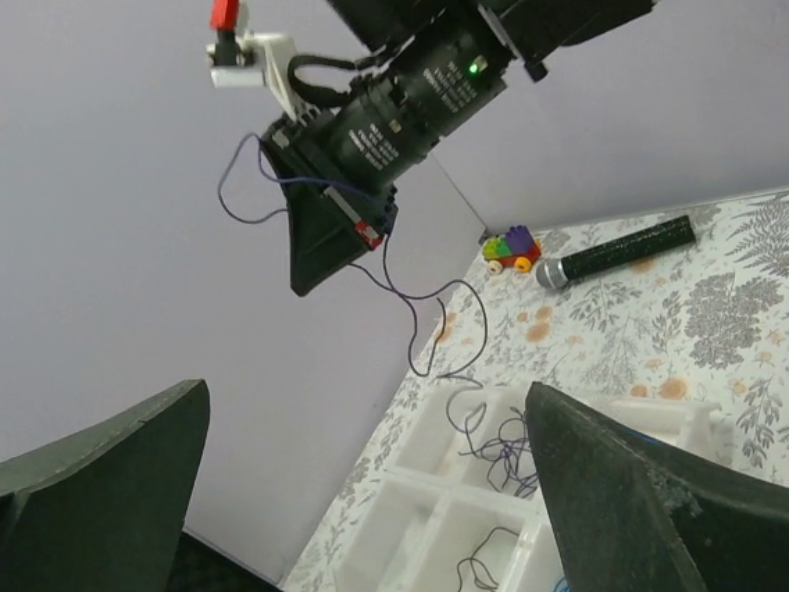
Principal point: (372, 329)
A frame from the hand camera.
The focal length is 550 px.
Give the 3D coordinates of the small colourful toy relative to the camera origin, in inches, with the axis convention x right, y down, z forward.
(9.9, -5.6, 37.8)

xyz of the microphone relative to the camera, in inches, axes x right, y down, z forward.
(11.3, -3.4, 33.7)

